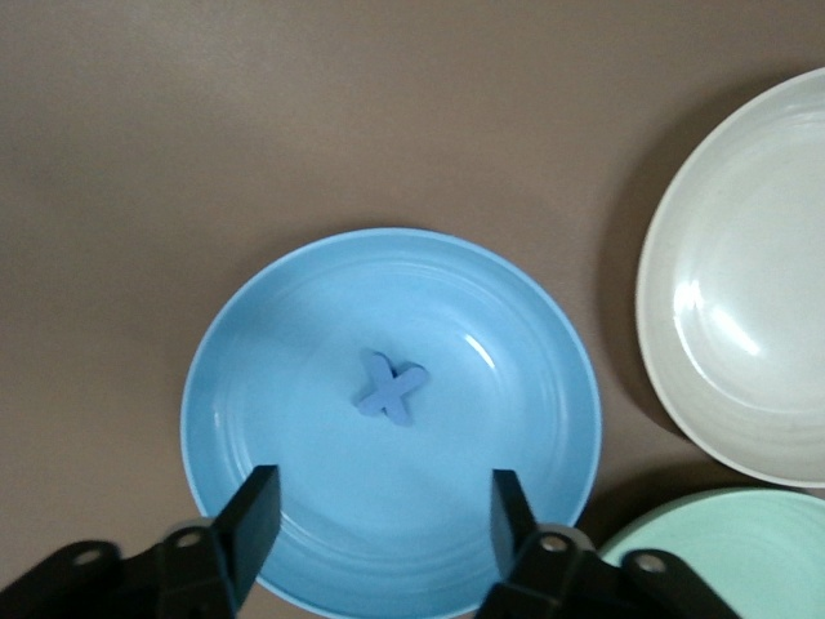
Q1. Still short of the blue plate seen at (391, 364) after the jaws advance 6.1 inches straight ahead? (yes/no)
A1. no

Q2. What up/down adjustment of the end effector, in its own frame, centers it on the blue plate seen at (391, 364) (inches)? Digits only. Count up as positive.
A2. +1.2

